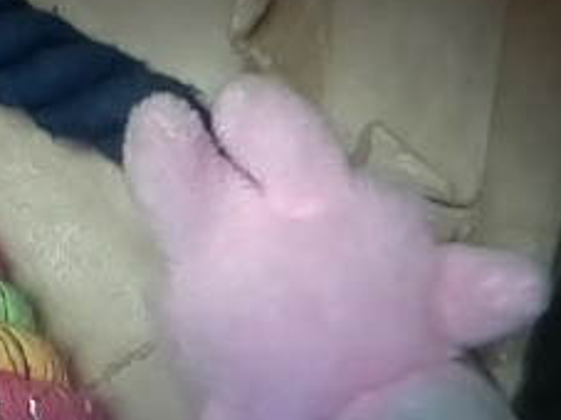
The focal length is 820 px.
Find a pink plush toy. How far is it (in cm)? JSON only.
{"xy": [317, 307], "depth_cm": 10.7}
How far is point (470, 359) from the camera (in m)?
0.116
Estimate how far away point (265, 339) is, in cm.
10.8
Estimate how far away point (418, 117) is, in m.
0.134
